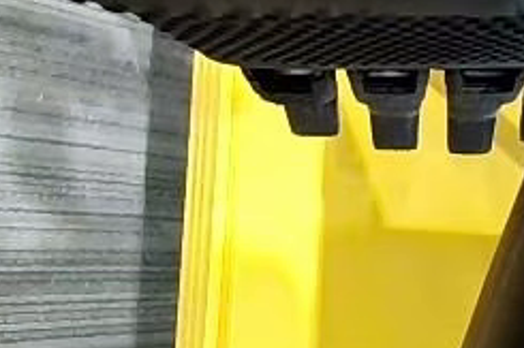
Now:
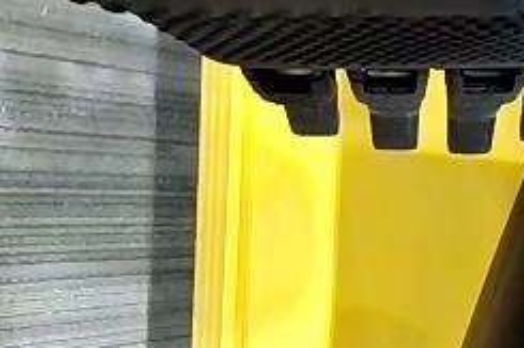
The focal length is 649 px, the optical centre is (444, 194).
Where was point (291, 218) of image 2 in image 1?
[271, 297]
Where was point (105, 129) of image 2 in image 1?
[95, 207]
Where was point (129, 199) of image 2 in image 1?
[115, 275]
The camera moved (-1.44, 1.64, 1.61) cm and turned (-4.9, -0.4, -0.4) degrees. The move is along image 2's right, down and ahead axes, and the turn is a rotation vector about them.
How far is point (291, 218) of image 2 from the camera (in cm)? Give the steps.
Match in image 1: (271, 297)
Lens distortion: small
Without the rotation = (271, 297) rotated by (4.9, 0.4, 0.4) degrees = (277, 239)
Disparity in y = 239 - 218 = 21 px
Pixels from centre = 239 - 194 = 45 px
Depth = (focal length * move down - pixels from centre * move ahead) / disparity = (649 * 1.64 - 45 * 1.61) / 21 = (1064.36 - 72.45) / 21 = 991.91 / 21 = 47.2 cm
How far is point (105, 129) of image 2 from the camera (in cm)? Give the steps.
Match in image 1: (95, 207)
Lens distortion: small
Without the rotation = (95, 207) rotated by (4.9, 0.4, 0.4) degrees = (100, 149)
Disparity in y = 149 - 129 = 20 px
Pixels from centre = 149 - 194 = -45 px
Depth = (focal length * move down - pixels from centre * move ahead) / disparity = (649 * 1.64 - (-45) * 1.61) / 20 = (1064.36 - (-72.45)) / 20 = 1136.81 / 20 = 56.8 cm
